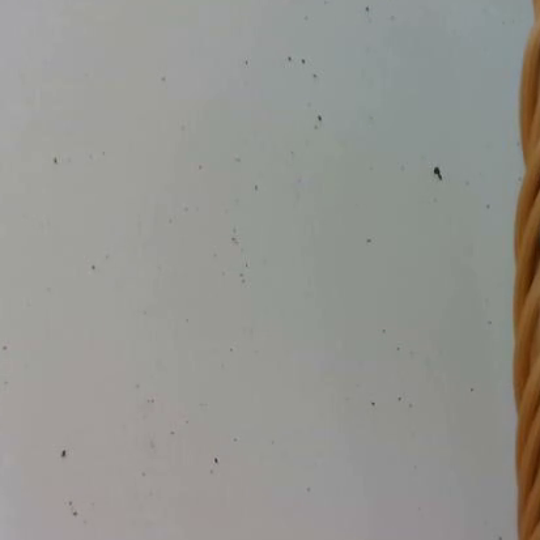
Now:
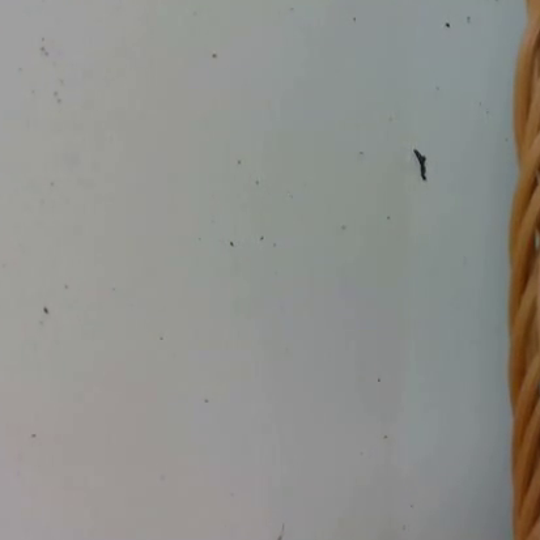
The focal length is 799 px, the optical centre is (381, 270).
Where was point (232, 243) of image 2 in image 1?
[378, 406]
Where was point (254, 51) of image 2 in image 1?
[406, 237]
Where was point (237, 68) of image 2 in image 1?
[392, 252]
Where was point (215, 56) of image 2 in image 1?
[374, 242]
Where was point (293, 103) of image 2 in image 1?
[437, 282]
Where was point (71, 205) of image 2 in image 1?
[249, 370]
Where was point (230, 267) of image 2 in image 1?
[376, 428]
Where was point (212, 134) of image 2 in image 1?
[367, 308]
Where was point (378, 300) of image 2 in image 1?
[506, 464]
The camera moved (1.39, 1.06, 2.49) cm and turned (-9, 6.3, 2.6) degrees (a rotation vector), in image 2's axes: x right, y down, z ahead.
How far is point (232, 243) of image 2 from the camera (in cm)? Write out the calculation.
In image 1: (378, 406)
Lens distortion: small
Without the rotation = (378, 406) rotated by (9, -6.3, -2.6) degrees = (294, 282)
Disparity in x = 294 - 232 = 62 px
Pixels from centre = 294 - 381 = -87 px
Depth = (focal length × move right - pixels from centre × move ahead) / disparity = (799 × 1.39 - (-87) × 2.49) / 62 = (1110.61 - (-216.63)) / 62 = 1327.24 / 62 = 21.4 cm
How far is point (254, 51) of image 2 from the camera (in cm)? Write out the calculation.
In image 1: (406, 237)
Lens distortion: small
Without the rotation = (406, 237) rotated by (9, -6.3, -2.6) degrees = (313, 110)
Disparity in x = 313 - 254 = 59 px
Pixels from centre = 313 - 381 = -68 px
Depth = (focal length × move right - pixels from centre × move ahead) / disparity = (799 × 1.39 - (-68) × 2.49) / 59 = (1110.61 - (-169.32)) / 59 = 1279.93 / 59 = 21.7 cm
